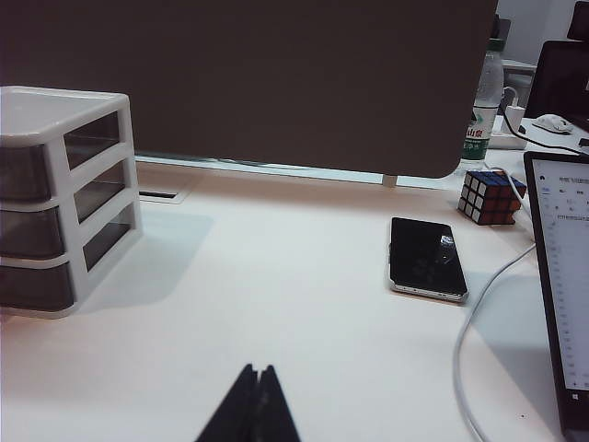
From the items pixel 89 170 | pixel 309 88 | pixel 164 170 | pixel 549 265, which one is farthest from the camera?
pixel 164 170

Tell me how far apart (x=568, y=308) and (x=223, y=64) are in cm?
51.3

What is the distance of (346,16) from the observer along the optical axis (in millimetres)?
554

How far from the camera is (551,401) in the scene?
0.984ft

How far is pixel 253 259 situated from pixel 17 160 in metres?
0.23

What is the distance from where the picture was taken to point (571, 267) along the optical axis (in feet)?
1.01

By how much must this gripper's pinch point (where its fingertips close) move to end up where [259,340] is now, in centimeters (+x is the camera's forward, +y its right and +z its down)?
(24.2, -2.3, 6.0)

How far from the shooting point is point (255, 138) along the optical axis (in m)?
0.65

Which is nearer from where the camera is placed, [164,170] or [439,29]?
[439,29]

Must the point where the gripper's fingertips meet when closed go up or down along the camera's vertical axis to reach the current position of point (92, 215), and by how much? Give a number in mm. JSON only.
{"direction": "up", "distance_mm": 40}

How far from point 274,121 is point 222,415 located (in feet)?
1.91

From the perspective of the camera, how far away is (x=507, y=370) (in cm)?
32.5

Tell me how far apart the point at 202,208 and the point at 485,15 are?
17.36 inches

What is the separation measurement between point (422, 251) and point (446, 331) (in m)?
0.12

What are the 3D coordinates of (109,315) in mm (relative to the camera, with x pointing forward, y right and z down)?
(351, -158, 80)

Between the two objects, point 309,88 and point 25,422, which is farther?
point 309,88

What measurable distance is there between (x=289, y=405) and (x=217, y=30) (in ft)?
1.63

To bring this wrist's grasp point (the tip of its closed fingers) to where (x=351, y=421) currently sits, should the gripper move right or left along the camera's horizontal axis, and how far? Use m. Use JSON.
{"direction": "right", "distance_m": 0.042}

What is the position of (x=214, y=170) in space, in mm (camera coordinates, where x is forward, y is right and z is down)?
(677, -138, -79)

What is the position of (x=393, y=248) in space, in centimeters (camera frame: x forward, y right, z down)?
(46.9, 10.5, 3.2)

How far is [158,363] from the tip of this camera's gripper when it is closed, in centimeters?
24.2

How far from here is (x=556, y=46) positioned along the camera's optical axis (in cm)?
173.0

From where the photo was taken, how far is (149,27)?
0.59 m

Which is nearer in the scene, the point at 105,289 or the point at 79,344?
the point at 79,344

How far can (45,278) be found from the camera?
329 mm

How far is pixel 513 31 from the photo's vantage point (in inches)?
121.19

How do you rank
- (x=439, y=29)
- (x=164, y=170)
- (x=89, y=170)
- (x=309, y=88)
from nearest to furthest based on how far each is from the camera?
(x=89, y=170) < (x=439, y=29) < (x=309, y=88) < (x=164, y=170)
